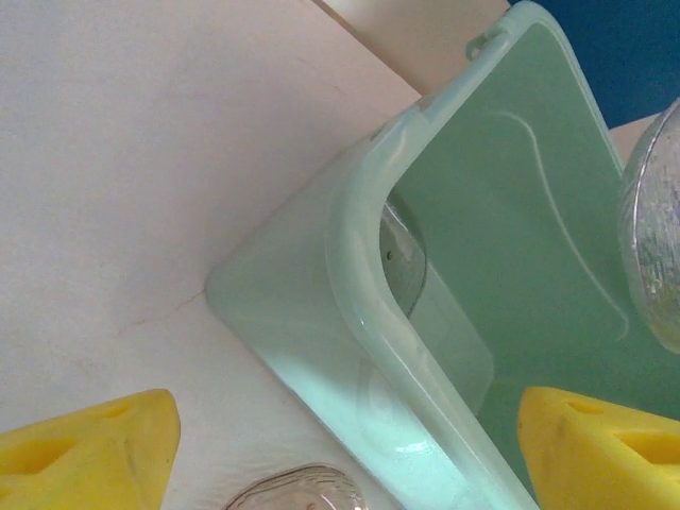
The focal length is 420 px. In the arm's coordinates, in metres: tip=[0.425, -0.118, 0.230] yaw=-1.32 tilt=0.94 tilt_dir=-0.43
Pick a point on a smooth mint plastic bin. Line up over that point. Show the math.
Smooth mint plastic bin: pixel (440, 276)
Spot straight below the gripper: (122, 375)
Gap right in the picture ≈ 0.305 m
Gap up in the picture ≈ 0.090 m
Picture right, in the arm's axes = (cos(yaw), sin(yaw)) = (cos(-1.32), sin(-1.32)) = (0.248, -0.969)
Picture up, in the arm's axes = (-sin(yaw), cos(yaw)) = (0.969, 0.248)
Move = gap right × picture right + gap up × picture up = 0.305 × (0.248, -0.969) + 0.090 × (0.969, 0.248) = (0.163, -0.273) m
New position = tip + move = (0.425, -0.118) + (0.163, -0.273) = (0.588, -0.391) m
Length of the move = √(0.163² + (-0.273)²) = 0.318 m
Lined up before moving (within 0.02 m)? 0.318 ≥ 0.02, so no
